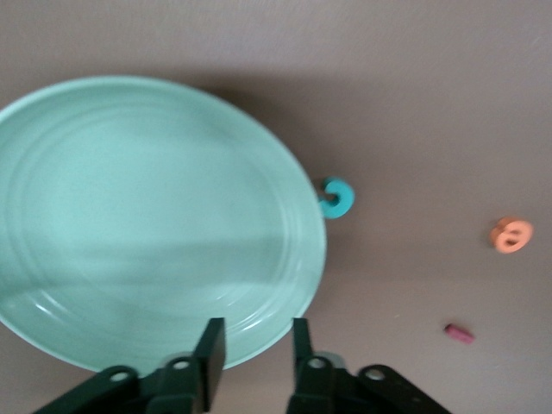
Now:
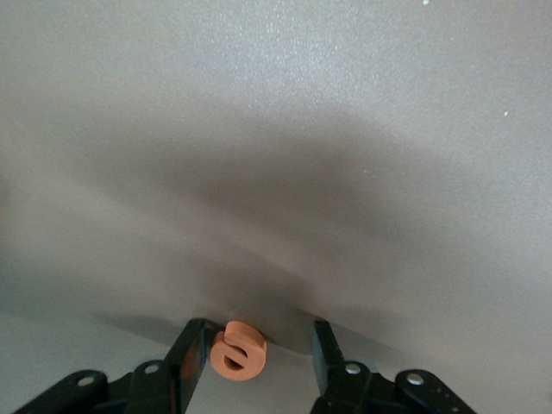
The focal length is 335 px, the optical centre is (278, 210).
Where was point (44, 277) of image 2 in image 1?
[382, 238]
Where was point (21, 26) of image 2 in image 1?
[365, 86]
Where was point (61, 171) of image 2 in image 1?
[391, 167]
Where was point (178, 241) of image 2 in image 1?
[467, 181]
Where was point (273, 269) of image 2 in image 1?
[527, 175]
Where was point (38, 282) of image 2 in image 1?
[377, 243]
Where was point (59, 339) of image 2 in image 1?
[392, 273]
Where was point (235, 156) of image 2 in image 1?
[502, 114]
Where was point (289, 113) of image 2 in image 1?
[537, 73]
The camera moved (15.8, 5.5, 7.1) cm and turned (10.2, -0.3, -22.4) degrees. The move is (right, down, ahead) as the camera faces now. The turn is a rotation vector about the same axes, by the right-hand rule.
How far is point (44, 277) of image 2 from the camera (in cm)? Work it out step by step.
Match in image 1: (382, 238)
Lens distortion: small
Without the rotation = (382, 238) rotated by (-10.2, 0.3, 22.4) degrees = (357, 338)
Disparity in x = 357 - 44 = 313 px
Pixels from centre = 357 - 278 = 79 px
Depth = (focal length * move right - pixels from centre * move ahead) / disparity = (335 * 15.8 - 79 * 7.1) / 313 = (5293 - 560.9) / 313 = 4732.1 / 313 = 15.1 cm
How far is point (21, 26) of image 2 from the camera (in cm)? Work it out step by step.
Match in image 1: (365, 86)
Lens distortion: small
Without the rotation = (365, 86) rotated by (-10.2, 0.3, 22.4) degrees = (391, 189)
Disparity in x = 391 - 21 = 370 px
Pixels from centre = 391 - 278 = 113 px
Depth = (focal length * move right - pixels from centre * move ahead) / disparity = (335 * 15.8 - 113 * 7.1) / 370 = (5293 - 802.3) / 370 = 4490.7 / 370 = 12.1 cm
